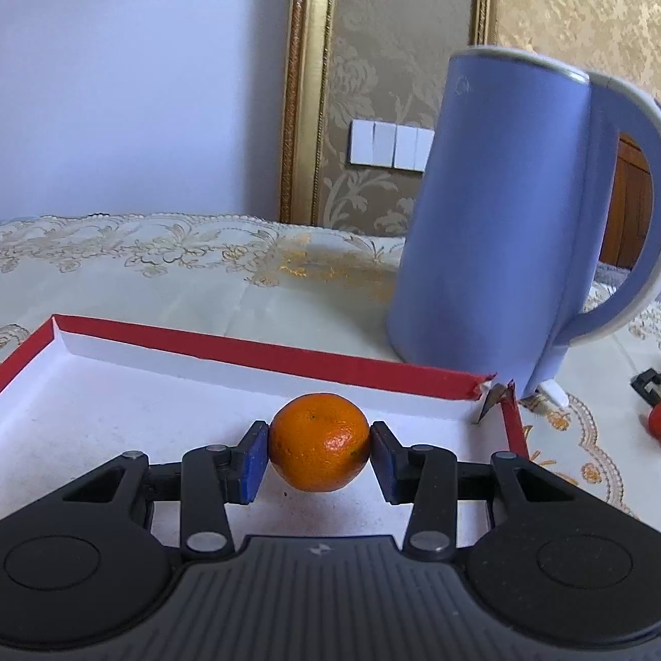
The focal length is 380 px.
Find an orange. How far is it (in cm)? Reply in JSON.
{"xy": [319, 434], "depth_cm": 12.7}
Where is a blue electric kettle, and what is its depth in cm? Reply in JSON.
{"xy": [502, 244], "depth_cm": 20.0}
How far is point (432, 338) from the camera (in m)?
0.256
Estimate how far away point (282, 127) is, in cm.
63.9
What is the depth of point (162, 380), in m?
0.240
